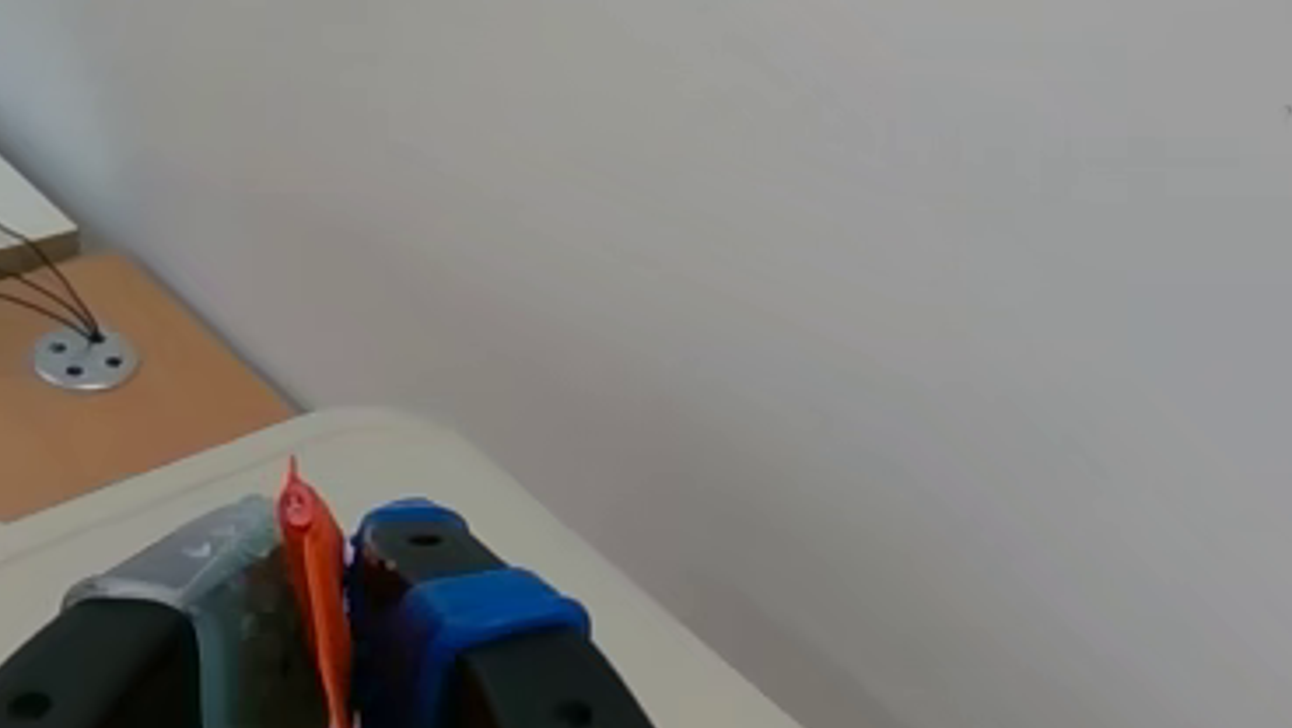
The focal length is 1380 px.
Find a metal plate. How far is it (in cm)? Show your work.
Position in the image: (71, 362)
Opposite edges: (33, 360), (138, 360)
Apparent size = 138 − 33 = 105 px
Physical size ≈ 7.3 cm
Depth = focal length × physical size ÷ apparent size = 1380 × 7.3 ÷ 105 = 95.9 cm
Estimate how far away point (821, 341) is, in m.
0.633
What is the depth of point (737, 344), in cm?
67.2
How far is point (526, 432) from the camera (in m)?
0.811
